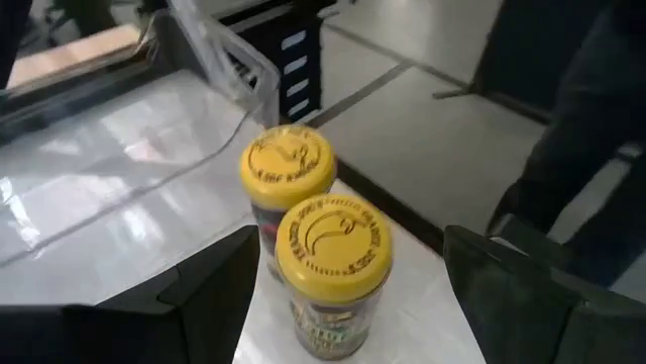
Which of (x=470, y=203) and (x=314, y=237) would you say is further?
(x=470, y=203)

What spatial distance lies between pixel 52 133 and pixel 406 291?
0.384 m

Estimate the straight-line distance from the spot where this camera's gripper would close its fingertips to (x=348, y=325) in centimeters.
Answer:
6.0

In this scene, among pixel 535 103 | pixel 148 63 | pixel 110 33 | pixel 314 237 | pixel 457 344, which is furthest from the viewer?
pixel 535 103

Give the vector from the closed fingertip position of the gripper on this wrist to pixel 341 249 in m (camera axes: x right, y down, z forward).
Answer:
(-0.004, 0.006, 0.019)

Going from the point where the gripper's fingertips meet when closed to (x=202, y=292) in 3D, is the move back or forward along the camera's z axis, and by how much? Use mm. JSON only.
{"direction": "back", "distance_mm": 45}

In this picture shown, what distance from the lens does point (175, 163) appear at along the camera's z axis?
315 millimetres

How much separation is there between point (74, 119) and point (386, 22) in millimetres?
2332

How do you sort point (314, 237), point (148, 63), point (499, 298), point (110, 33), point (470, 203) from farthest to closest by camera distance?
1. point (470, 203)
2. point (110, 33)
3. point (148, 63)
4. point (314, 237)
5. point (499, 298)

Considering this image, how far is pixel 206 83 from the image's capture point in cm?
39.9

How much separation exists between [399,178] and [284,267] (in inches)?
50.52

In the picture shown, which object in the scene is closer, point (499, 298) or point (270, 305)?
point (499, 298)

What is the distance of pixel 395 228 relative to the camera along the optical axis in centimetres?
27.8

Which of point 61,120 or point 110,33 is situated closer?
point 61,120

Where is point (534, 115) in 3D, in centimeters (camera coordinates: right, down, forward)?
(102.9, -33.9, 159.3)

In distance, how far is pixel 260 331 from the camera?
218 mm

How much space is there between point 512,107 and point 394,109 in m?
0.608

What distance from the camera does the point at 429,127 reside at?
1.574 m

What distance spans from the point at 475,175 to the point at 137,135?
1331mm

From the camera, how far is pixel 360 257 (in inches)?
4.98

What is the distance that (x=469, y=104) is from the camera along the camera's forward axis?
1.691 metres

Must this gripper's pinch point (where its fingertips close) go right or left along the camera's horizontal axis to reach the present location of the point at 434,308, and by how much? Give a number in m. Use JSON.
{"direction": "right", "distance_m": 0.067}

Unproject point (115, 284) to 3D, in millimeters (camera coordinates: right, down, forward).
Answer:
(-154, 73, 237)

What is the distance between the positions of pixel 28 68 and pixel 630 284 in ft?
5.103

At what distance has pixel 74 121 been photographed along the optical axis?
1.162ft

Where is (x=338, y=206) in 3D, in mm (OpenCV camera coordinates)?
(6, 10, 143)

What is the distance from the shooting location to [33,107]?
0.339 meters
